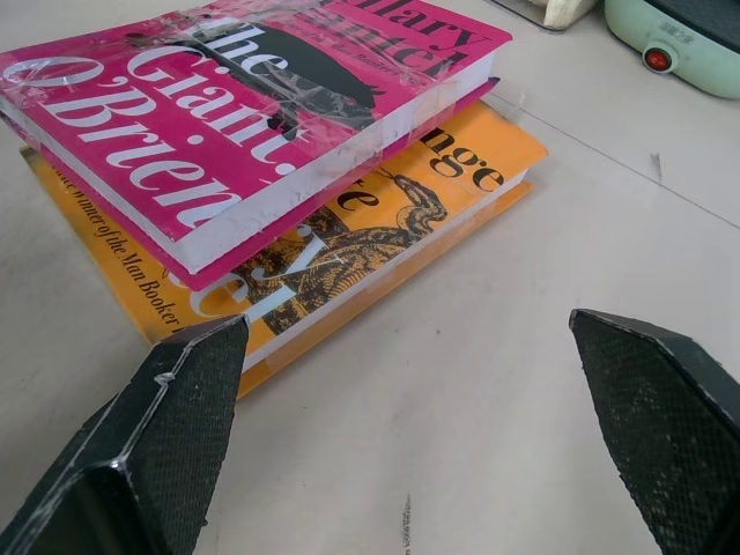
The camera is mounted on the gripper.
is point 497,377 further away than 6 inches from cam
True or false?
True

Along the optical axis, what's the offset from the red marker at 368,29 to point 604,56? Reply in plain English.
There isn't a red marker in this view.

Locate the pink book with one point.
232,104

what is distance between point 376,265 and point 488,454
Reply in plain English.
A straight line from point 376,265 to point 488,454 would be 4 inches long.

